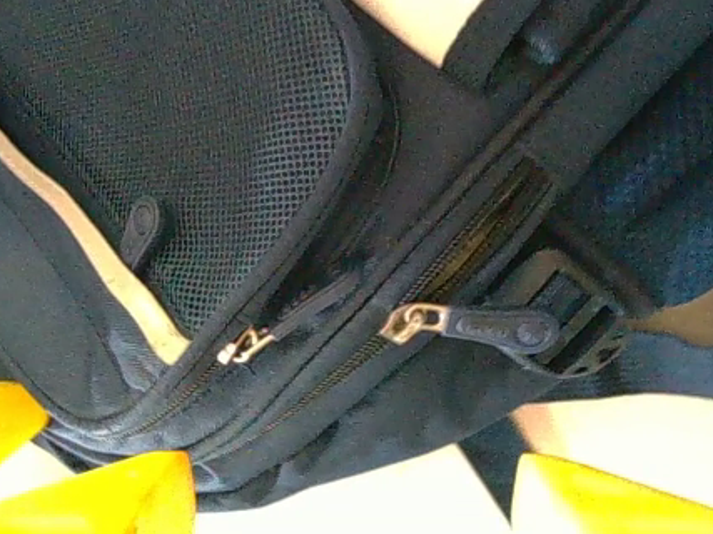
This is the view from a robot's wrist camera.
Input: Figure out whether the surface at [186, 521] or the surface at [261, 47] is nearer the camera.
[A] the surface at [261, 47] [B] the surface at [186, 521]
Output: B
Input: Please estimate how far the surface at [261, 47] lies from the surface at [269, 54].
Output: 0.4 cm
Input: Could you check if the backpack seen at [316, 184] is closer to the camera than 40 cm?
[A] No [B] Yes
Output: B
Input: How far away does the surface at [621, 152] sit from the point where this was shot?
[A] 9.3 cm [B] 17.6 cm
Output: B
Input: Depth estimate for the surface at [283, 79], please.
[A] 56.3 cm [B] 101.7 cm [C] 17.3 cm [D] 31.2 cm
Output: C
